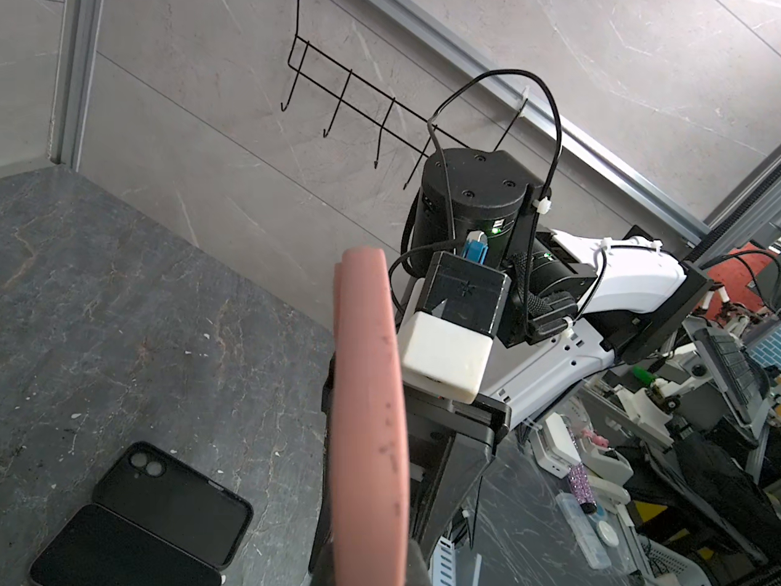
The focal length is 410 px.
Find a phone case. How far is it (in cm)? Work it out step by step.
Location: (151, 489)
Edge pixels: (111, 467), (242, 537)
Apparent size = √((242 − 111)² + (537 − 467)²) = 149 px
Physical size ≈ 14.9 cm
Distance = focal length × physical size / apparent size = 410 × 14.9 / 149 = 41.0 cm
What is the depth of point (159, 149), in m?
0.747
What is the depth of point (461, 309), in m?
0.166
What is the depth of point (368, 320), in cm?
8.3
